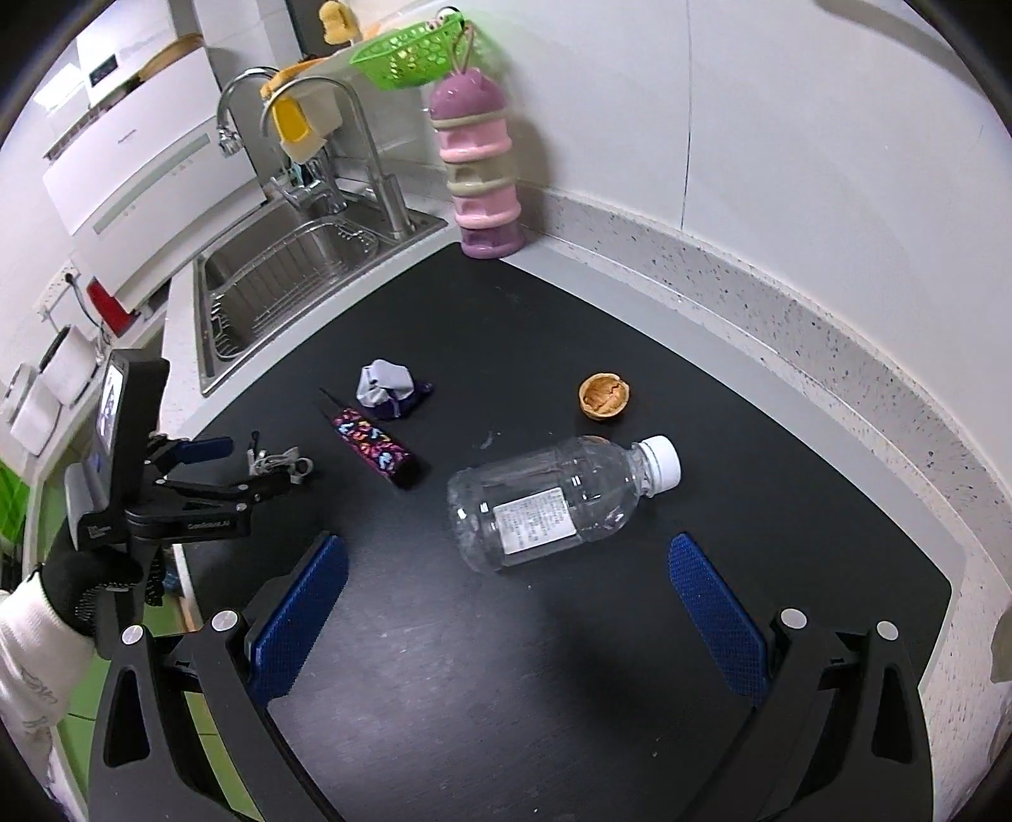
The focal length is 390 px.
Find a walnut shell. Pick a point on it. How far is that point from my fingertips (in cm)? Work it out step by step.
Where the fingertips would meet: at (512, 536), depth ~ 12.9 cm
Walnut shell: at (604, 395), depth ~ 26.9 cm
Forward = object depth - fingertip depth = 26.9 - 12.9 = 14.0 cm
Right of the fingertips ~ 6.6 cm
Down from the fingertips ~ -6.1 cm
Straight-line distance = sqrt(forward**2 + right**2 + down**2) = sqrt(14.0**2 + 6.6**2 + (-6.1)**2) = 16.6 cm
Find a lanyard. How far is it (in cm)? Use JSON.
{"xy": [278, 460], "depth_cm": 28.2}
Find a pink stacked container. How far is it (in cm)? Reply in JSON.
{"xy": [479, 169], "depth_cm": 31.9}
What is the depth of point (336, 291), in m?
0.432
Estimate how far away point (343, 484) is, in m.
0.275
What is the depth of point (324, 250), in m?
0.635
